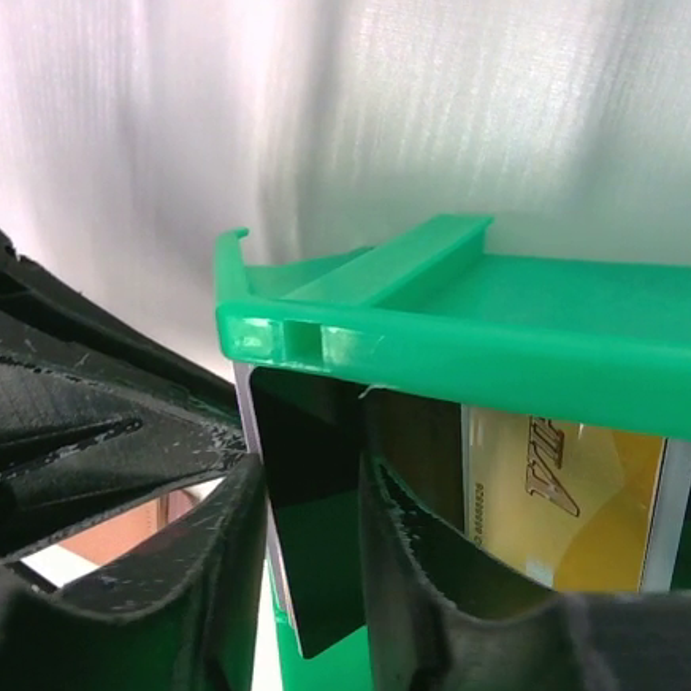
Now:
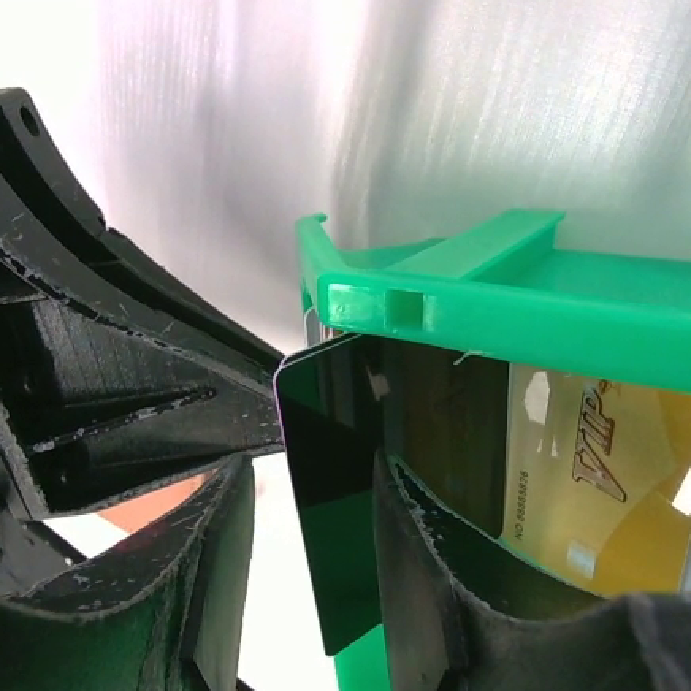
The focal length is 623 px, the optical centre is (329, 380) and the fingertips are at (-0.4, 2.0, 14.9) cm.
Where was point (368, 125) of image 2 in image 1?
[292, 134]
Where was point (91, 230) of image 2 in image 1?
out of view
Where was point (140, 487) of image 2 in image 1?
[70, 527]
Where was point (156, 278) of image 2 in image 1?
[71, 306]
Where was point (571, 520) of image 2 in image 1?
[527, 534]
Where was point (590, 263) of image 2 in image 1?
[521, 271]
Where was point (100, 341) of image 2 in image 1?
[9, 380]
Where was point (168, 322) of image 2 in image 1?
[83, 354]
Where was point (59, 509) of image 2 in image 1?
out of view
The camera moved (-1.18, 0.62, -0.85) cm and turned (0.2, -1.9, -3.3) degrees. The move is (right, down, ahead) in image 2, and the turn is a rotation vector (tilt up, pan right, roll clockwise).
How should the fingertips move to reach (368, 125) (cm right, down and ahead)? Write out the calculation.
Match in image 1: (292, 134)
Lens distortion: small
With the camera's turn undone = (292, 134) rotated by (-0.2, 1.9, 3.3) degrees = (327, 136)
Parallax in x = 327 - 368 = -41 px
Pixels from centre = 327 - 329 = -2 px
Depth = (focal length · move right - pixels from centre · move ahead) / parallax = (623 · (-1.18) - (-2) · (-0.85)) / (-41) = (-735.14 - 1.7) / (-41) = -736.84 / (-41) = 18.0 cm
Right of the camera = (x - centre x) · depth / focal length = (368 - 329) · 18.0 / 623 = 1.1 cm
Down from the camera = (y - centre y) · depth / focal length = (125 - 380) · 18.0 / 623 = -7.4 cm
From the fingertips = (right, down, depth) - fingertips = (1.1, -7.4, 18.0) - (-0.4, 2.0, 14.9) = (1.5, -9.4, 3.1) cm
Between the fingers? no
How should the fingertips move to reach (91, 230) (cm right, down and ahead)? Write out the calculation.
Match in image 1: out of view, so can't triangulate
Depth by eye ≈ 16.1 cm
Right of the camera = (x - centre x) · depth / focal length = (91 - 329) · 16.1 / 623 = -6.2 cm
Down from the camera = (y - centre y) · depth / focal length = (230 - 380) · 16.1 / 623 = -3.9 cm
From the fingertips = (right, down, depth) - fingertips = (-6.2, -3.9, 16.1) - (-0.4, 2.0, 14.9) = (-5.8, -5.9, 1.2) cm
Between the fingers? no
